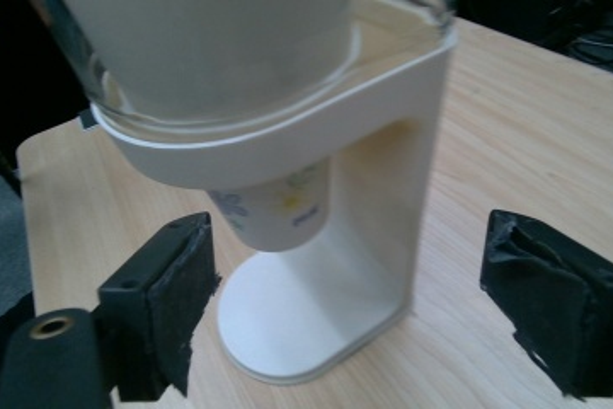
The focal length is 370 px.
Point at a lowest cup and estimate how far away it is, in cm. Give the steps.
Pixel: (285, 208)
Endpoints: (231, 225), (328, 199)
Size in the image = sqrt((328 - 231)**2 + (225 - 199)**2) = 100 px
Real size ~ 4.5 cm
Distance = focal length * real size / size in the image = 370 * 4.5 / 100 = 16.6 cm
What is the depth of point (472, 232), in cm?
29.2
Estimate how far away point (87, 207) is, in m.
0.364
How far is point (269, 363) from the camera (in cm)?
23.3
